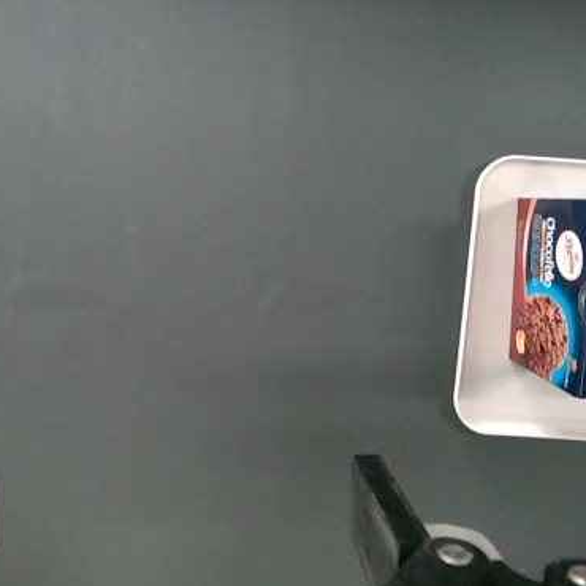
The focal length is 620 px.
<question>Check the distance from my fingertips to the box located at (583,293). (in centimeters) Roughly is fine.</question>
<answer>42</answer>
